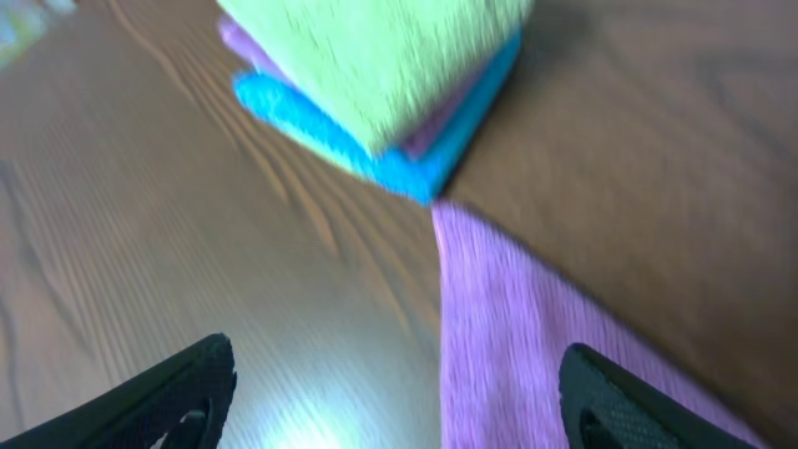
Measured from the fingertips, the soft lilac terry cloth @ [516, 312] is 14 centimetres away.
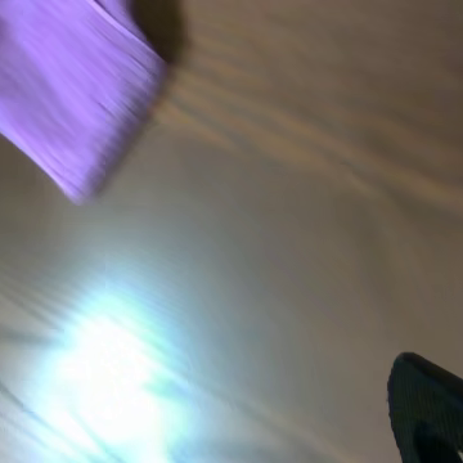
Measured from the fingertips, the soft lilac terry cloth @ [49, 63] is 26 centimetres away.
